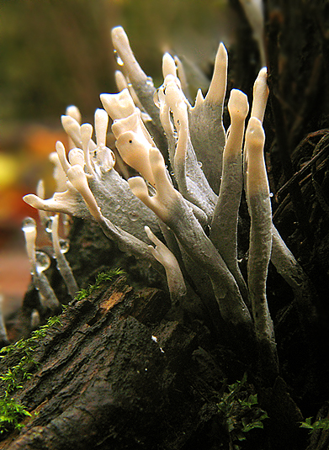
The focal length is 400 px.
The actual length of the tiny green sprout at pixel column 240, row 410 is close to one centimetre.
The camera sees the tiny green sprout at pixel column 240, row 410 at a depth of six centimetres.
